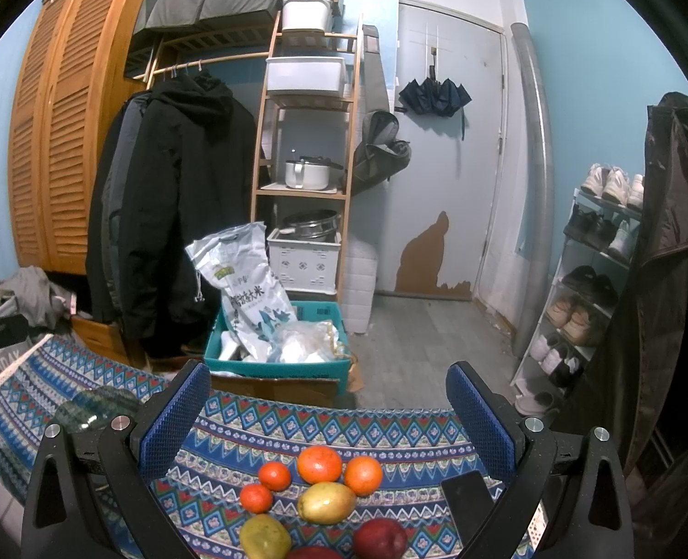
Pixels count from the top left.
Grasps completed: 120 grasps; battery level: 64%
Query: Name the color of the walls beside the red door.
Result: The door is white, not red; the walls are light blue.
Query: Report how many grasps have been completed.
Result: 120 grasps
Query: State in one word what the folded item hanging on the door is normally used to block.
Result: Rain
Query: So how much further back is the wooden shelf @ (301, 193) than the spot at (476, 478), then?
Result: 478 mm
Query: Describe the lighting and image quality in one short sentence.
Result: The indoor scene is evenly lit and fairly clear, with wide-angle distortion.
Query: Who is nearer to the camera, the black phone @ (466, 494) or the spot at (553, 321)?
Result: the black phone @ (466, 494)
